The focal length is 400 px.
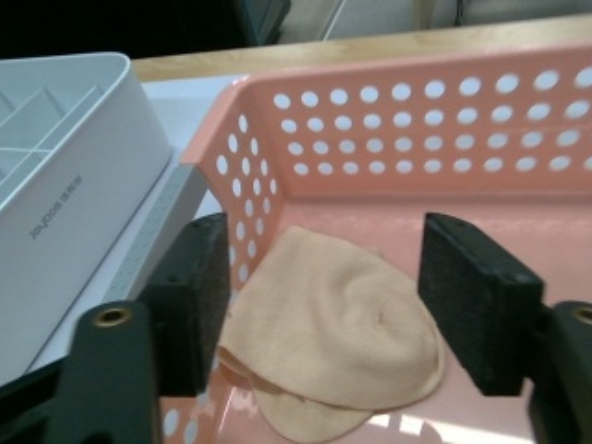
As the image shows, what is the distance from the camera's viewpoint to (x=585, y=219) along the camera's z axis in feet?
0.651

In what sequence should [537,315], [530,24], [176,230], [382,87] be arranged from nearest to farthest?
[537,315] → [176,230] → [382,87] → [530,24]

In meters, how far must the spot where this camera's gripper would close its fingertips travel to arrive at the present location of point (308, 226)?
0.126

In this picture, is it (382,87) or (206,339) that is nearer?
(206,339)

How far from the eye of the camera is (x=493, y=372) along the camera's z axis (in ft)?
0.230

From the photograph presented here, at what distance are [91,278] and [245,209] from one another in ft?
0.406

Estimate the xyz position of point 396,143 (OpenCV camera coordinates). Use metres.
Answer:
(0.053, -0.041, 0.212)

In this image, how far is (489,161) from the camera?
0.207 meters

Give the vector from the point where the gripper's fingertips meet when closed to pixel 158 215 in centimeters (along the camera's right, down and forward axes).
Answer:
(-6.1, -0.9, 4.3)

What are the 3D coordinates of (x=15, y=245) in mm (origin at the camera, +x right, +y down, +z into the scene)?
(-143, 12, 202)

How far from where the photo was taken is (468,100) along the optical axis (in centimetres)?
18.6

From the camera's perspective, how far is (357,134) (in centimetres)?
21.3

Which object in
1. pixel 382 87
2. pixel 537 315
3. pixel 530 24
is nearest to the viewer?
pixel 537 315

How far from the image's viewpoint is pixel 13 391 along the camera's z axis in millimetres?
63

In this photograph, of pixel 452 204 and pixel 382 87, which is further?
pixel 452 204

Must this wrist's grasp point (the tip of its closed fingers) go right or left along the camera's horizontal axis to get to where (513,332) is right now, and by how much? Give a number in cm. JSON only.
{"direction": "right", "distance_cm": 2.8}

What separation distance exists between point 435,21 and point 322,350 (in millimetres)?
1711

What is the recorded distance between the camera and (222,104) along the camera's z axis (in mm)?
196

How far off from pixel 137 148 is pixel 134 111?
25 millimetres

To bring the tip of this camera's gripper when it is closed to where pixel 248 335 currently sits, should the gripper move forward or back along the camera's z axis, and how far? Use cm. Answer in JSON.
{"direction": "forward", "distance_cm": 6.8}

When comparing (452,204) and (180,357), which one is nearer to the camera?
(180,357)

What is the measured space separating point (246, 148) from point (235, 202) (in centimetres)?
3.0

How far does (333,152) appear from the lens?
0.226m

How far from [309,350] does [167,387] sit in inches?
4.27

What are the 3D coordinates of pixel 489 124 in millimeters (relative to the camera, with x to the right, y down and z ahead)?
(92, -46, 192)

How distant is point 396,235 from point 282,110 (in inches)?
3.60

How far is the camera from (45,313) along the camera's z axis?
0.739 feet
